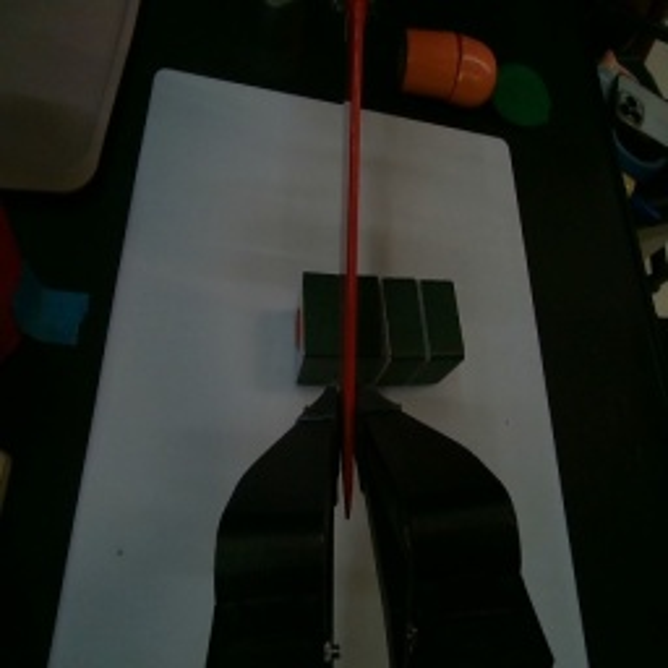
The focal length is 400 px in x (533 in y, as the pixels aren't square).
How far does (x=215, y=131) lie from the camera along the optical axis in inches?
10.30

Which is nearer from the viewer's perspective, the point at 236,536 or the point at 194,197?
the point at 236,536

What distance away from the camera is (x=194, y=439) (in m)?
0.198

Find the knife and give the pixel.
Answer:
(353, 183)

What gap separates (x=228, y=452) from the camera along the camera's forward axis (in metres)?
0.199

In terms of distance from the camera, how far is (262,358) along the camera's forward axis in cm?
21.9

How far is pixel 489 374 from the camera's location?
0.775ft

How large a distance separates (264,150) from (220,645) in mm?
237

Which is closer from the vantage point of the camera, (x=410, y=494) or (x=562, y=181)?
(x=410, y=494)

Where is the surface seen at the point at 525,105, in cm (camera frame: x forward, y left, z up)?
(32.0, -15.2, 13.8)

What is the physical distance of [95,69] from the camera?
272 millimetres

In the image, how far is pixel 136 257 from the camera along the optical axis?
0.749 feet

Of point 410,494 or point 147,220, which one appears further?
point 147,220

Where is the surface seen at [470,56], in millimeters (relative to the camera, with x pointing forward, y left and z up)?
(286, -97, 150)

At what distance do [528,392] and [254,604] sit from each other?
0.689 ft

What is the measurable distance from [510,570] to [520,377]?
18.5 centimetres

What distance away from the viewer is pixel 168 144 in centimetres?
25.5

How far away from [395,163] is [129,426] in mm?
206
